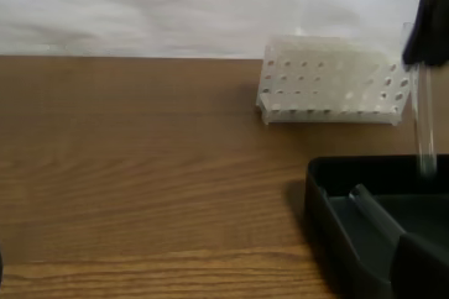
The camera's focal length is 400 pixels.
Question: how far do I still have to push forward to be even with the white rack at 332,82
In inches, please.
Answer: About 15.0 inches.

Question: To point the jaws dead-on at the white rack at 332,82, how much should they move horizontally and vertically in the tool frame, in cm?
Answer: Move the gripper 15.6 centimeters to the right and 10.9 centimeters down.

